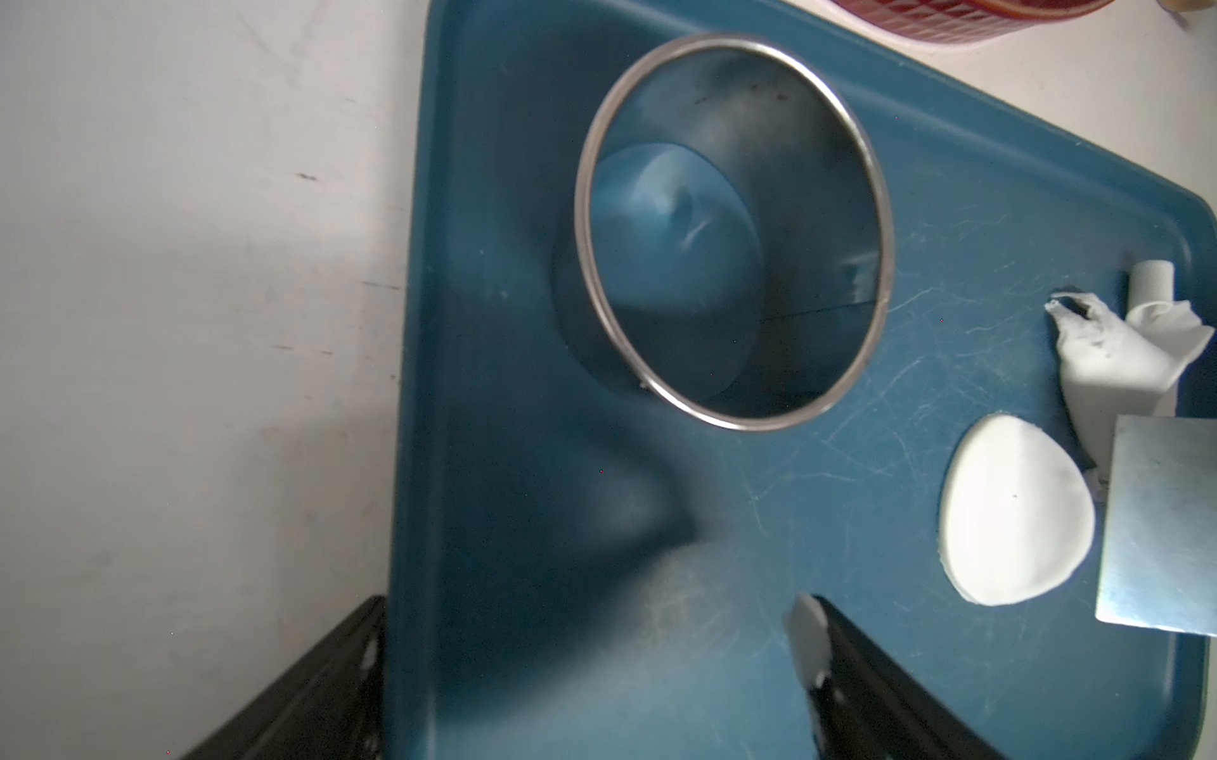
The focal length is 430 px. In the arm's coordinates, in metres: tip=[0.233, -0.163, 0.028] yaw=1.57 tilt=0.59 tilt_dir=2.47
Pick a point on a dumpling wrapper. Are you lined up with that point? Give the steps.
Dumpling wrapper: pixel (1013, 510)
Going straight down, the gripper lands at: (579, 582)
Gap right in the image ≈ 0.178 m
Gap up in the image ≈ -0.003 m
Image right, in the arm's axes = (cos(yaw), sin(yaw)) = (cos(1.57), sin(1.57)) = (0.001, 1.000)
Image up, in the arm's axes = (-sin(yaw), cos(yaw)) = (-1.000, 0.001)
Move = gap right × image right + gap up × image up = 0.178 × (0.001, 1.000) + (-0.003) × (-1.000, 0.001) = (0.003, 0.178) m
Target = tip + move = (0.233, -0.163) + (0.003, 0.178) = (0.236, 0.015) m
Distance to move = √(0.003² + 0.178²) = 0.178 m
Lined up (within 0.02 m)? 0.178 ≥ 0.02, so no
